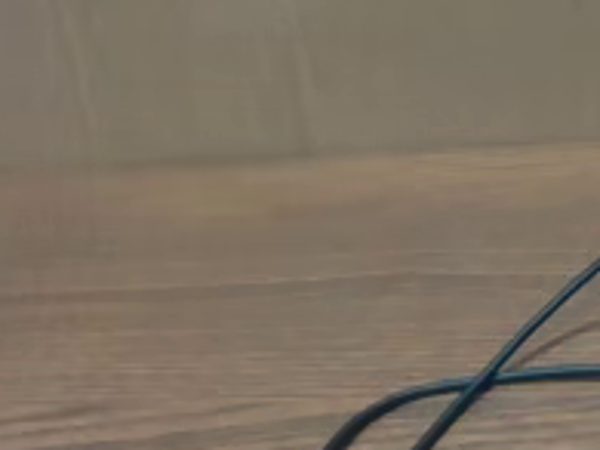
larger camera distance the spot at pixel <20, 180> or the spot at pixel <149, 223>: The spot at pixel <20, 180>
the spot at pixel <401, 272> depth from viewpoint: 50.9cm
est. distance the spot at pixel <287, 7> to the spot at pixel <401, 272>: 20.3cm
the spot at pixel <75, 201> compared to the spot at pixel <583, 269>, nearer: The spot at pixel <583, 269>
the spot at pixel <438, 124> camera depth: 63.1cm
distance camera to the spot at pixel <287, 7>: 62.3cm
